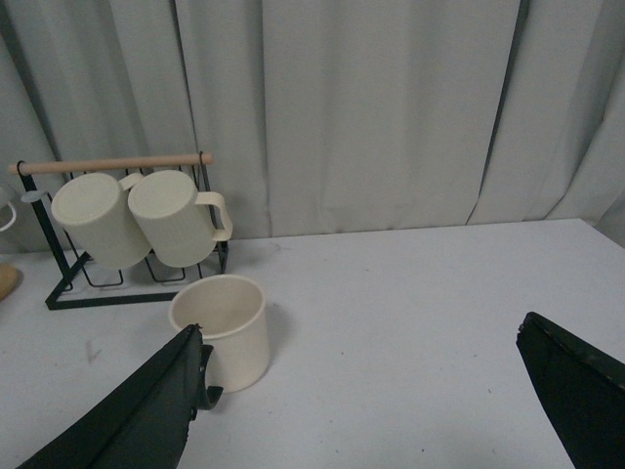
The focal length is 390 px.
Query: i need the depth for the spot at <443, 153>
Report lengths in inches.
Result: 22.6 in.
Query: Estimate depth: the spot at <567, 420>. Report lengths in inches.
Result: 3.3 in.
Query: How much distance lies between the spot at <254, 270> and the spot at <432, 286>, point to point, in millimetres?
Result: 253 mm.
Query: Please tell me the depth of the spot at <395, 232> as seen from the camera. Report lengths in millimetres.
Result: 658 mm.
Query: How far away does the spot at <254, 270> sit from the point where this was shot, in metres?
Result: 0.572 m.
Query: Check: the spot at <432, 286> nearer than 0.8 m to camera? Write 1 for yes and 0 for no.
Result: 1
